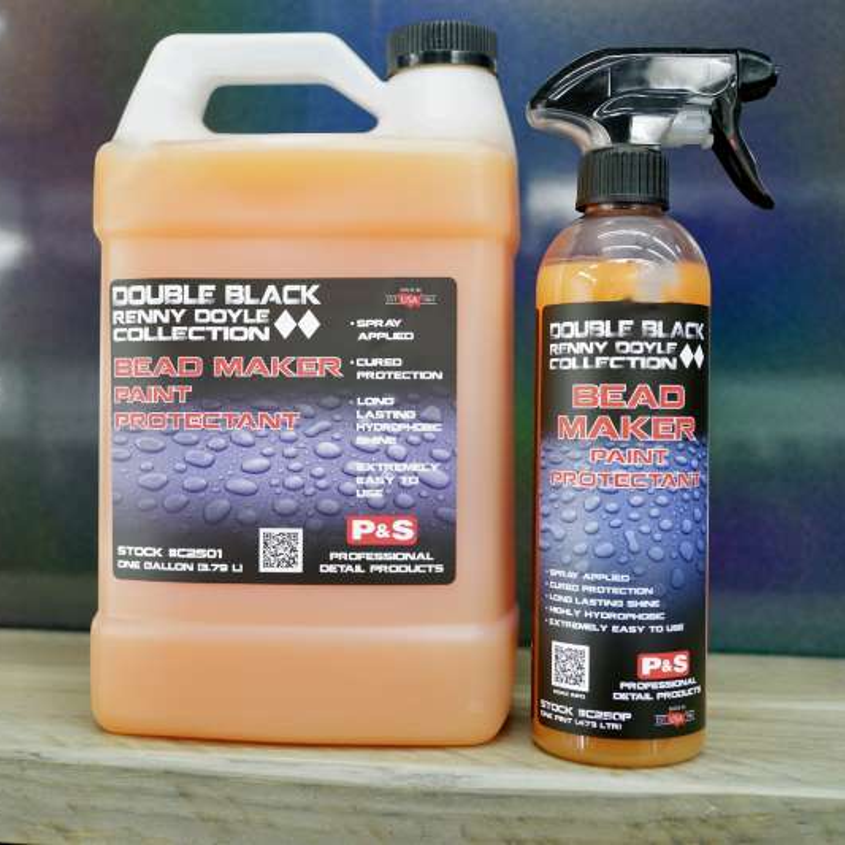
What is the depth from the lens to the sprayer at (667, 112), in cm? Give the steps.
Edges: (530, 98), (767, 96)
Actual size parallel to the image plane ≈ 8.5 cm
Size in the image = √((767 − 530)² + (98 − 96)²) = 237 px
Focal length ≈ 1230 px
Depth = focal length × actual size ÷ size in the image = 1230 × 8.5 ÷ 237 = 44.1 cm
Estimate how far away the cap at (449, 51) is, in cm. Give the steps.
Edges: (388, 48), (497, 46)
Actual size parallel to the image plane ≈ 4.4 cm
Size in the image = √((497 − 388)² + (48 − 46)²) = 109 px
Depth = focal length × actual size ÷ size in the image = 1230 × 4.4 ÷ 109 = 49.7 cm
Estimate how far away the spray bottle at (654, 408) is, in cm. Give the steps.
Edges: (650, 48), (650, 764)
Actual size parallel to the image plane ≈ 25.7 cm
Size in the image = 764 − 48 = 716 px
Depth = focal length × actual size ÷ size in the image = 1230 × 25.7 ÷ 716 = 44.1 cm
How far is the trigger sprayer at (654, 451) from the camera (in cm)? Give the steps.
Edges: (650, 47), (650, 764)
Actual size parallel to the image plane ≈ 25.7 cm
Size in the image = 764 − 47 = 717 px
Depth = focal length × actual size ÷ size in the image = 1230 × 25.7 ÷ 717 = 44.1 cm
